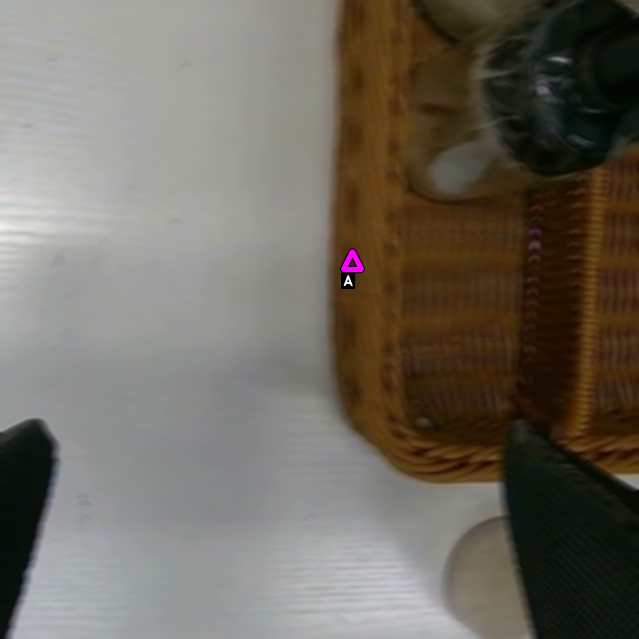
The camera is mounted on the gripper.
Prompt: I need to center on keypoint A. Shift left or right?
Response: Going by the photo, right.

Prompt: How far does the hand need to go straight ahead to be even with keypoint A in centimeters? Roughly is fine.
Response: 15 cm along the approach axis.

